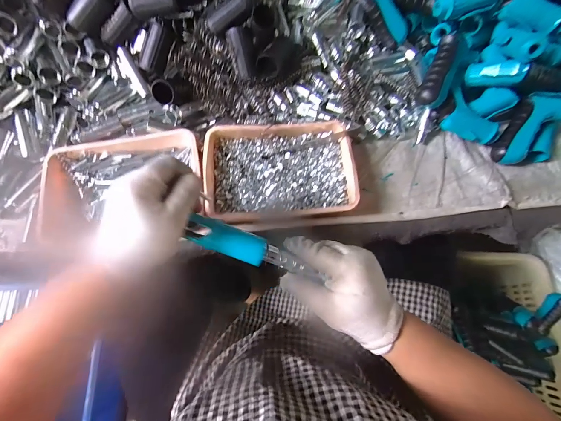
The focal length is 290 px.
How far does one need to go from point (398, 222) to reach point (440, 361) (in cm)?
17.9

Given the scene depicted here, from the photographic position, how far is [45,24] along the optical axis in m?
0.395

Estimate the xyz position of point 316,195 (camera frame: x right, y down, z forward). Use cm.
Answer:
(5.1, -2.1, 39.9)

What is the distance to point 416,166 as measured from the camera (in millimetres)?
441

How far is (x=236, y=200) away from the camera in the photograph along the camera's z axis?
396 mm

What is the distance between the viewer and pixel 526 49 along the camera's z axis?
36.1cm

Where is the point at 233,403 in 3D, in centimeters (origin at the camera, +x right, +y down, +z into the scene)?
(-4.2, 17.3, 25.5)

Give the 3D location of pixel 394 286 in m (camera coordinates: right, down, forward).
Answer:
(0.201, 0.133, 0.502)

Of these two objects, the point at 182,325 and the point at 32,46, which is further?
the point at 182,325

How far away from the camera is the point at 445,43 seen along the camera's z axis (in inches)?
16.46

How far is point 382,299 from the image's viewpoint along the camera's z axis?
27.9 cm

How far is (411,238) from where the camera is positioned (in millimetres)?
424

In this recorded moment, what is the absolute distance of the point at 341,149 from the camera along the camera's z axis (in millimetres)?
416

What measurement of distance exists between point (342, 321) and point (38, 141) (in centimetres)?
46.4

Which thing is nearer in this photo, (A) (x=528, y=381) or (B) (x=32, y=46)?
(B) (x=32, y=46)

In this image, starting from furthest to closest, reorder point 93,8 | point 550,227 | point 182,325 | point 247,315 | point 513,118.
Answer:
point 550,227, point 182,325, point 247,315, point 513,118, point 93,8

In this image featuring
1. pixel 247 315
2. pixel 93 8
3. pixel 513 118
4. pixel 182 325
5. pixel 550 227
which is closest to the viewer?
pixel 93 8

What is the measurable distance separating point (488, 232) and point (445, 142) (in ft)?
0.516

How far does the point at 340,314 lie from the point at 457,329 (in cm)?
49.8

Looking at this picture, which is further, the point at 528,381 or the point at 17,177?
the point at 528,381

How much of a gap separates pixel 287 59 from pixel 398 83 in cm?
19.3

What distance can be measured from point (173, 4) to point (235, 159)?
215 millimetres

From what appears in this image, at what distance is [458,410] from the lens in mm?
271
